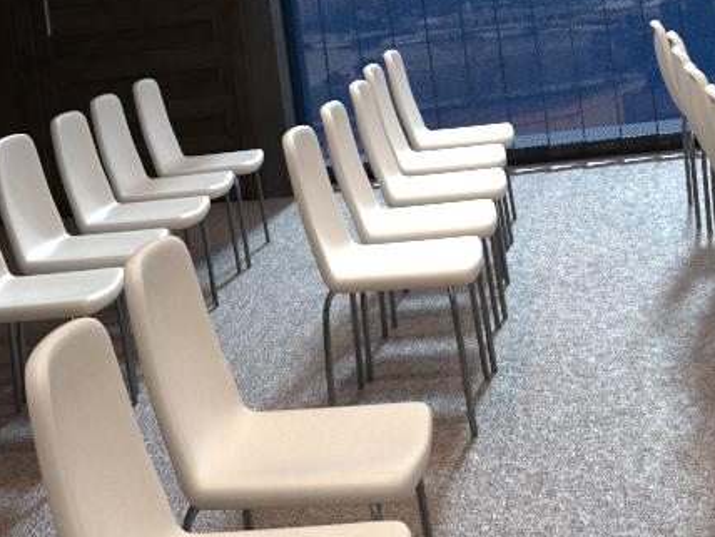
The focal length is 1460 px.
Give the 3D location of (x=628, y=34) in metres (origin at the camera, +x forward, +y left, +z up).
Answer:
(8.38, -1.56, 1.32)

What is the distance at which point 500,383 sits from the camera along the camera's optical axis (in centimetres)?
491

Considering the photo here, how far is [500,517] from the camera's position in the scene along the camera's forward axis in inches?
154

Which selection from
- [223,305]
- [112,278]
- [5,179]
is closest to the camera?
[112,278]

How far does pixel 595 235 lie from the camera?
6767 millimetres

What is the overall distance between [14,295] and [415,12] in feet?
13.8

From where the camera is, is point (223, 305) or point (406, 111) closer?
point (223, 305)

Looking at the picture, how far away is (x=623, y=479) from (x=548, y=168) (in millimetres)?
4627

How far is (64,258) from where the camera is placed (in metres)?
5.27

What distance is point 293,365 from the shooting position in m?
5.38

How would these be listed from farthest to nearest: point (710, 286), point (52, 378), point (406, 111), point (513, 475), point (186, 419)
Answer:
point (406, 111), point (710, 286), point (513, 475), point (186, 419), point (52, 378)

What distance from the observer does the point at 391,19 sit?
27.9 ft

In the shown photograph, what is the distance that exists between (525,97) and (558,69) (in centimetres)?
25

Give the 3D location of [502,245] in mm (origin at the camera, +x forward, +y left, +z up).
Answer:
(6080, -581, 101)

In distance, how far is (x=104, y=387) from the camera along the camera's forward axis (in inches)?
104

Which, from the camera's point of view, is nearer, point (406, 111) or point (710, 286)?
point (710, 286)

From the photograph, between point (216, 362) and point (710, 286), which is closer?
point (216, 362)

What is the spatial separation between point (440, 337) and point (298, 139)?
1175 mm

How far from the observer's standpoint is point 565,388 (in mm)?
4792

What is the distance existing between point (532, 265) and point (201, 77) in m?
2.97

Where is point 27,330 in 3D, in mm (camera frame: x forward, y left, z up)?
(6328, 1390, -256)

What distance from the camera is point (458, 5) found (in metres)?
8.44

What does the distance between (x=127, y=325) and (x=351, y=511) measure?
1457 mm
